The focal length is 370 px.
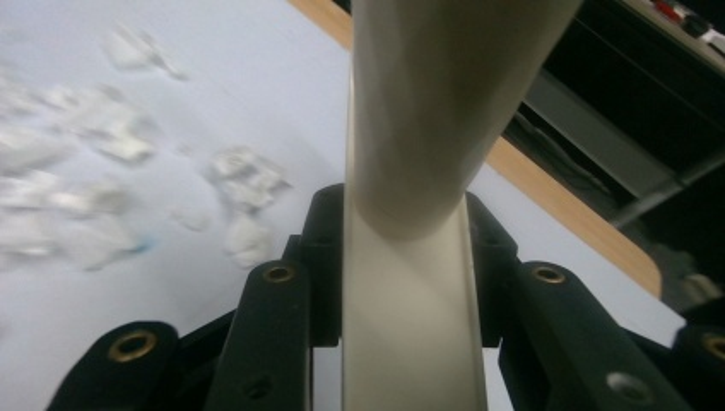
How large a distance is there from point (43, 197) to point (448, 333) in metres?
0.211

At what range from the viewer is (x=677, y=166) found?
1283mm

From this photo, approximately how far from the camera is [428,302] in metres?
0.075

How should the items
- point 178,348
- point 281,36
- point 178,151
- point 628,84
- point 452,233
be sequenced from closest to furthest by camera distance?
1. point 178,348
2. point 452,233
3. point 178,151
4. point 281,36
5. point 628,84

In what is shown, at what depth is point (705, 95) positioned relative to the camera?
1141 millimetres

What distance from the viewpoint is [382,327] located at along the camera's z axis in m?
0.072

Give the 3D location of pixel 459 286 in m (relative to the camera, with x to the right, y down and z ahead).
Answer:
(0.020, 0.017, 0.077)

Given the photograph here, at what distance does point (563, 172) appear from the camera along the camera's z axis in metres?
1.663

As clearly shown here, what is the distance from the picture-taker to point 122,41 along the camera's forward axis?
26.6cm

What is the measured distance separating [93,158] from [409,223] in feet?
0.672

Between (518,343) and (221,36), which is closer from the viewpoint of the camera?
(518,343)

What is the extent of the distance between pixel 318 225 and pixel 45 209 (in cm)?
17.4

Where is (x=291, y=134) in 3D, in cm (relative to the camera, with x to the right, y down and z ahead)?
(-5.2, -5.2, 27.6)

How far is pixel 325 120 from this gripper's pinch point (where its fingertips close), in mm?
205

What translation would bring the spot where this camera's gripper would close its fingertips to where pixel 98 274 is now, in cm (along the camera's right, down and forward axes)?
(-13.3, 2.6, 6.2)

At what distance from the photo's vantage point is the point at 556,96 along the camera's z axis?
1399mm

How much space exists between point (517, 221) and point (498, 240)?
0.255 m

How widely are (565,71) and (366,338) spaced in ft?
5.096

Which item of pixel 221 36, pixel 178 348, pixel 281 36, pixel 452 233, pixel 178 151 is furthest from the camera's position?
pixel 281 36

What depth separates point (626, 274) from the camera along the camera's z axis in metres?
0.360

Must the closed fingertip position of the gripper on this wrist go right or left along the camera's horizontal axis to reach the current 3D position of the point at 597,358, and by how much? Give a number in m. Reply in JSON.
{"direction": "right", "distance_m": 0.025}

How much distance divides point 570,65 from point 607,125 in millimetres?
259

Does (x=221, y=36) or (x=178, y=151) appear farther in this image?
(x=221, y=36)

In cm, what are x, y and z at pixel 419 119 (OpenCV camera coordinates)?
(0.9, -1.4, 6.0)

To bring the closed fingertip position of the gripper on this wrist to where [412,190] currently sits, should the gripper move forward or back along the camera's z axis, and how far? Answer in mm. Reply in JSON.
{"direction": "back", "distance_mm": 37}

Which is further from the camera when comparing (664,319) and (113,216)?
(664,319)

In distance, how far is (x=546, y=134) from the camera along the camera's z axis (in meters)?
1.572
